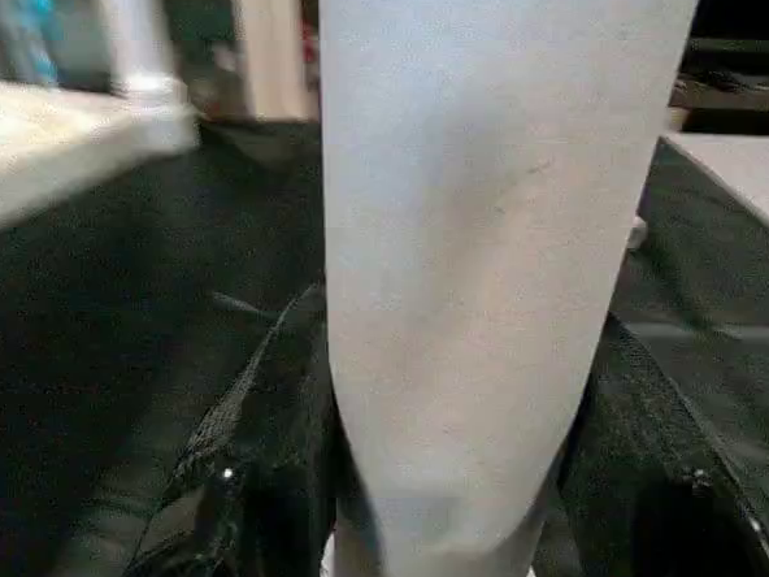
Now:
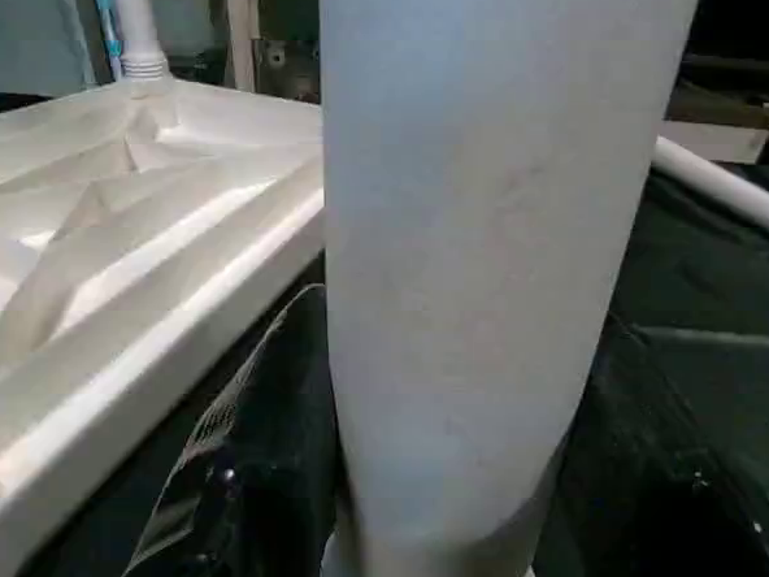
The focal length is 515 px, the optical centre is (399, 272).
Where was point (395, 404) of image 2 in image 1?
moved
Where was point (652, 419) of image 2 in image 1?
on the gripper
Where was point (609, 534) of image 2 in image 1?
on the gripper
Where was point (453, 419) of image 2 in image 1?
moved
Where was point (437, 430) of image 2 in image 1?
moved
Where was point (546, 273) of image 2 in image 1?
moved
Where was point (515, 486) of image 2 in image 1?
moved
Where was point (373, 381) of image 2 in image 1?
moved
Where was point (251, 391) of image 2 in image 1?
on the gripper
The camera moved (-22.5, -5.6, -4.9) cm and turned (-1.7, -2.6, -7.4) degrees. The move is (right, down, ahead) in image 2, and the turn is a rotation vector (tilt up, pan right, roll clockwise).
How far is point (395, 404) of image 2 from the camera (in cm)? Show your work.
In image 1: it moved, so can't triangulate
Depth by eye: about 6.2 cm
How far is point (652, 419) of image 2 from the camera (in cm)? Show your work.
In image 1: it moves with the camera, so can't triangulate
Depth by eye: about 5.9 cm
